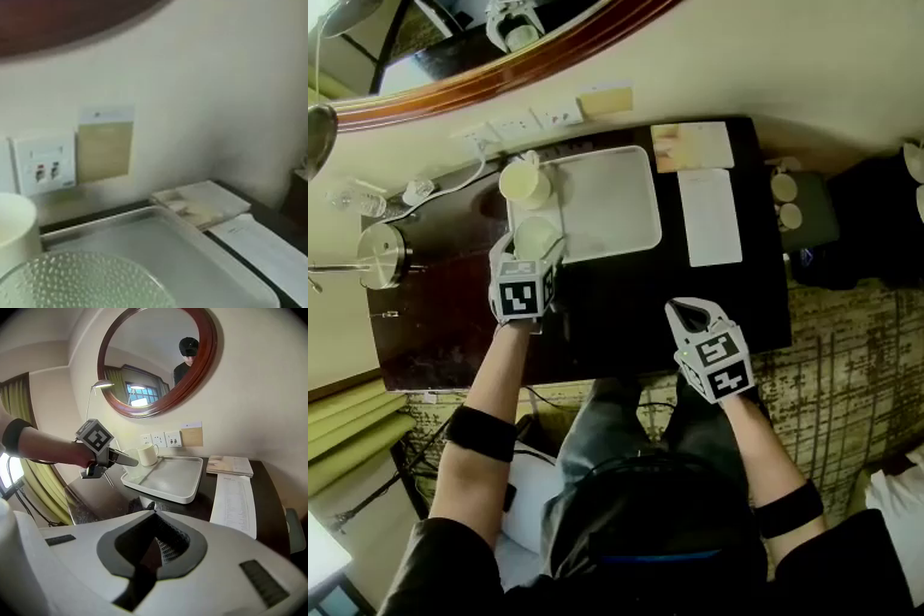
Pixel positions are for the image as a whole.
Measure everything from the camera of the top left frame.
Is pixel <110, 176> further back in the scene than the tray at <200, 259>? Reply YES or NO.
YES.
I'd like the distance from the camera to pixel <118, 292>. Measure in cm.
8.4 centimetres.
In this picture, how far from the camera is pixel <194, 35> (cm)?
42.7 centimetres.
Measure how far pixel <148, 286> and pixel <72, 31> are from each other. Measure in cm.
28.8 centimetres.
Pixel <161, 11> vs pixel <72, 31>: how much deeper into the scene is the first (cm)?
10.7 centimetres.
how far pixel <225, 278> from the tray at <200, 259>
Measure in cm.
4.1 centimetres.
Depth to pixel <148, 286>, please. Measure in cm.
8.3 centimetres.
